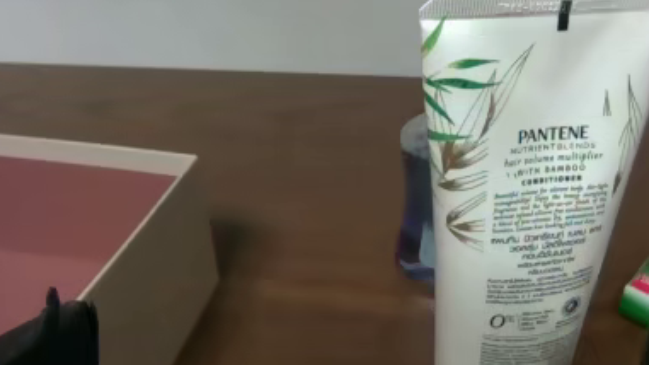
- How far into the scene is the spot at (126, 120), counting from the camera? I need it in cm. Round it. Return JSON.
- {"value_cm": 54}
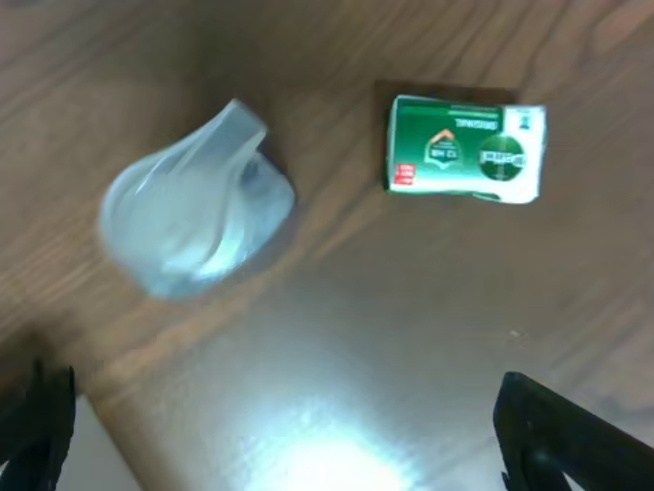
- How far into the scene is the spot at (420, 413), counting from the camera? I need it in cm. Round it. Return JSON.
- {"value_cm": 29}
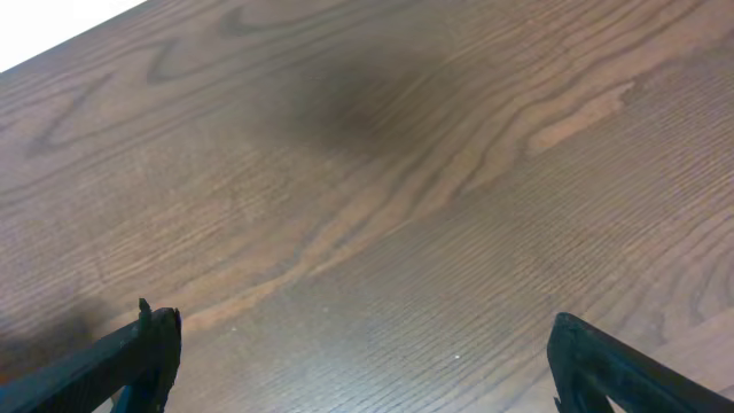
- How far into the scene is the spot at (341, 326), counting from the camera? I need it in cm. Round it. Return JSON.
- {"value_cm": 31}
